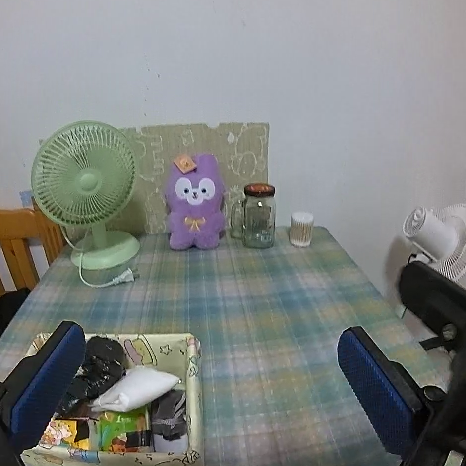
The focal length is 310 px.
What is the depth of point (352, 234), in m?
0.840
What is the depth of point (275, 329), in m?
0.460
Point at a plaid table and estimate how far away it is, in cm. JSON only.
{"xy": [256, 317], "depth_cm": 49.0}
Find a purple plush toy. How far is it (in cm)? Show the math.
Position in the image: (195, 210)
Edges: (193, 157), (195, 247)
Apparent size = sqrt((195 - 193)^2 + (247 - 157)^2) = 90 px
Real size: about 21.5 cm
Distance from the camera = focal length * real size / apparent size = 310 * 21.5 / 90 = 74.1 cm
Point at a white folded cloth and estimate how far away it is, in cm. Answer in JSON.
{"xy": [139, 389], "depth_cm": 25.4}
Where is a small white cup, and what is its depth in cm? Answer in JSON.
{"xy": [302, 229], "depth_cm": 69.0}
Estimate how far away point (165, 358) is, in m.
0.329
